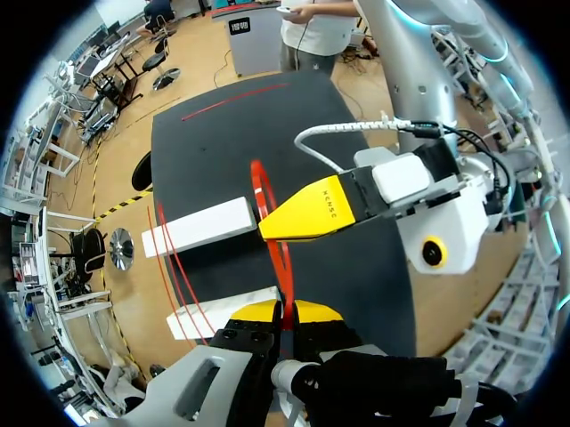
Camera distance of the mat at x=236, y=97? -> 52.6 cm
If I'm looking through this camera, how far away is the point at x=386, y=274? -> 48.9 cm
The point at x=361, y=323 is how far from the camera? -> 47.0 cm
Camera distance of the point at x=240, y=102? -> 52.4 cm
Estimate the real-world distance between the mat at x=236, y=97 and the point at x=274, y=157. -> 27.9 cm
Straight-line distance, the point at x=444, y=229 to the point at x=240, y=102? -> 64.1 cm
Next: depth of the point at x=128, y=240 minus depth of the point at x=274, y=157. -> 67.9 cm
